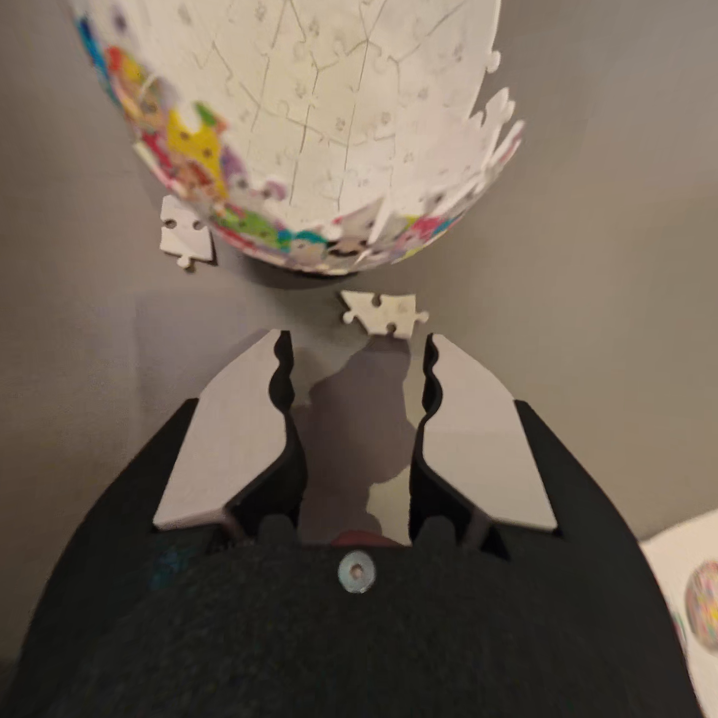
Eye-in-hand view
quick check: pixel <675, 506> or pixel <18, 470> closer to cam? Answer in a sentence.
Answer: Pixel <18, 470> is nearer the lens.
Range to pixel <157, 453>? In millimetres, please. Tell me briefly.
Answer: 72 millimeters.
Please report the distance between the lens and pixel <147, 189>. In millimetres, please. Tell me briefly.
Answer: About 156 millimeters from the camera.
What's the depth to pixel <78, 126>? In millimetres, please. Answer in a sentence.
Answer: It's roughly 155 millimeters from the lens.
distance from camera to pixel <673, 439>? In millimetres, please. Tell me briefly.
Answer: Depth: 179 millimeters.
What's the camera's distance to pixel <316, 129>? In millimetres, please. Answer in a sentence.
Answer: The camera is 159 millimeters from pixel <316, 129>.
